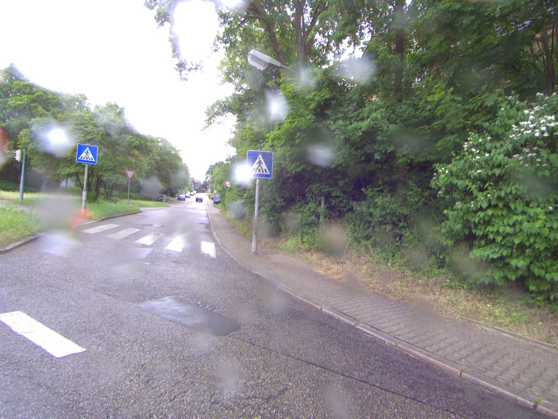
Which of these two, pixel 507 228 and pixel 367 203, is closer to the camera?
pixel 507 228

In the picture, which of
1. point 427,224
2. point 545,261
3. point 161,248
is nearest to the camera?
point 545,261

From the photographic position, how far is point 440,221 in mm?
8044

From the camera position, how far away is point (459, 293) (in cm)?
655

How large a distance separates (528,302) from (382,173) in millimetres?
5932

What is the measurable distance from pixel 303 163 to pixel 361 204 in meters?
2.07

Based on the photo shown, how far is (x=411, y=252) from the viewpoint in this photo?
26.3ft

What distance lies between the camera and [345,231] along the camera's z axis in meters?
10.6

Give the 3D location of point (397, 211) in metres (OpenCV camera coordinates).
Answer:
(2.91, 0.04, 8.30)

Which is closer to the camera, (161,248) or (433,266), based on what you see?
(433,266)

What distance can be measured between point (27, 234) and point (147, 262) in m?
3.35

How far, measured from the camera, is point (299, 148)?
9.82 meters

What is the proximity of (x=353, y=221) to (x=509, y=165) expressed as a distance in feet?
17.5

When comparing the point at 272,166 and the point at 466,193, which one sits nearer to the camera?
the point at 466,193

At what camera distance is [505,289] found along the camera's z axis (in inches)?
234

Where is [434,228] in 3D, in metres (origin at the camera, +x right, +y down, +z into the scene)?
(3.74, 0.45, 8.10)

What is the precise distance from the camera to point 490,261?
5.86m

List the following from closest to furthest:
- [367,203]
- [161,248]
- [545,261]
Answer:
[545,261] < [367,203] < [161,248]

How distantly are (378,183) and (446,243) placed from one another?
4.08 m

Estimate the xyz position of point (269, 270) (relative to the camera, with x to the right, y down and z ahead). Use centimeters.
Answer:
(-22, 148, 870)

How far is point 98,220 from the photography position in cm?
1606

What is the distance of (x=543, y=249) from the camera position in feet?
16.6

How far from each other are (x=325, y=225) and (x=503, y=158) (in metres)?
6.06
